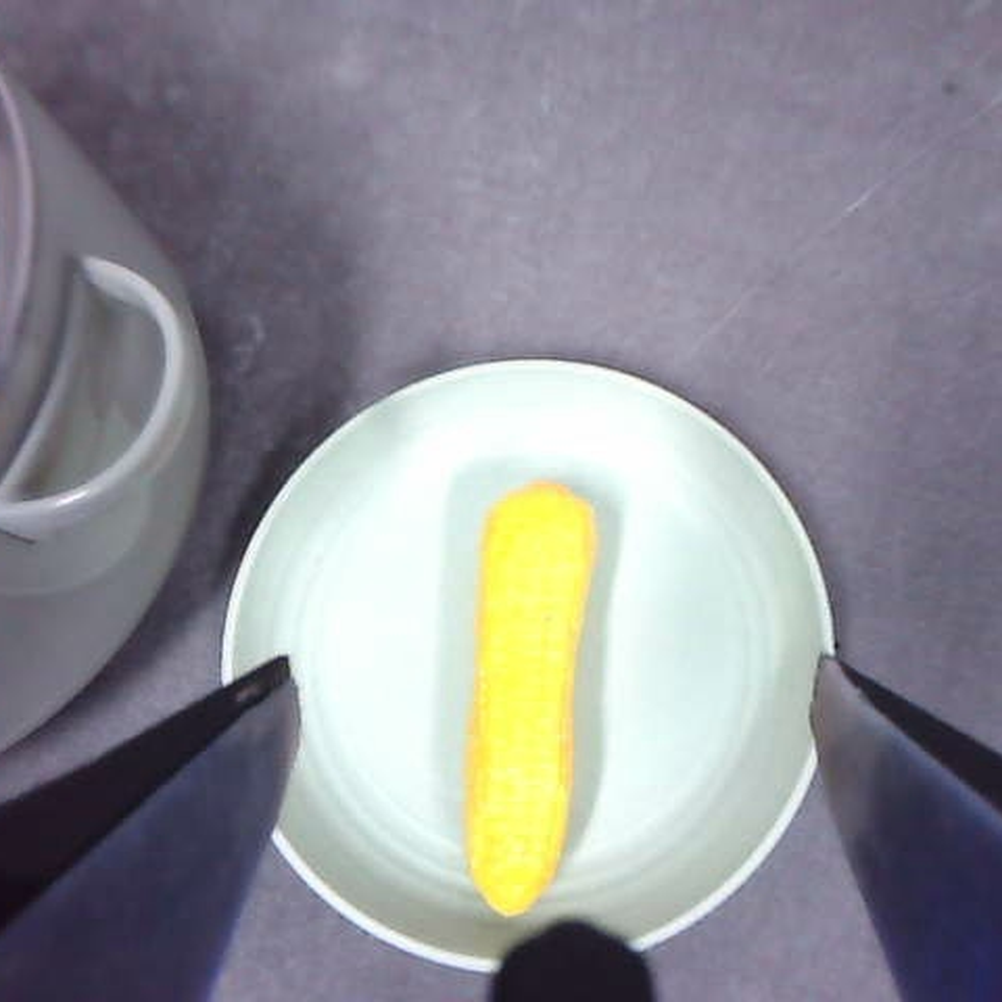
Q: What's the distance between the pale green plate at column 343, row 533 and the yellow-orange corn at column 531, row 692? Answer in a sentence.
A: A straight line from the pale green plate at column 343, row 533 to the yellow-orange corn at column 531, row 692 would be 3.7 inches long.
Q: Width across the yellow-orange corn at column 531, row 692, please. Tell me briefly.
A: The yellow-orange corn at column 531, row 692 measures 1.2 inches across.
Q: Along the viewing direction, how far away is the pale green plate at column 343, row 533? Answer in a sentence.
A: The camera is separated from the pale green plate at column 343, row 533 by 13.2 inches.
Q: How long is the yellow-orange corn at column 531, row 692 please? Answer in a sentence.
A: The actual length of the yellow-orange corn at column 531, row 692 is close to 5.3 inches.
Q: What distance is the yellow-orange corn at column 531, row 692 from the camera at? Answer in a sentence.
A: The yellow-orange corn at column 531, row 692 has a depth from the camera of 11.4 inches.
